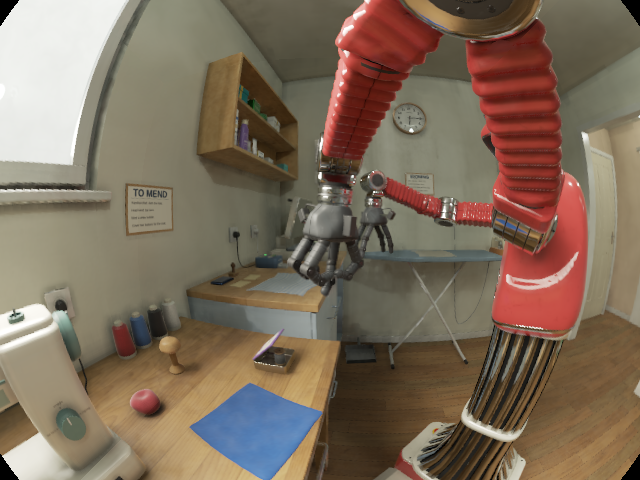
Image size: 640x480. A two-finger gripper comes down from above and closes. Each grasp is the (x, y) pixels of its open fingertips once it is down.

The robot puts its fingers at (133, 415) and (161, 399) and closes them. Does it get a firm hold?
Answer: Yes

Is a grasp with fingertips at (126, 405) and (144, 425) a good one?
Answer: No

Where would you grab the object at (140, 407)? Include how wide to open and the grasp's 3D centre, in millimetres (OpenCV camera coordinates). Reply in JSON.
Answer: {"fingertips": [[130, 413], [163, 400]], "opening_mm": 90, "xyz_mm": [-369, 357, 304]}

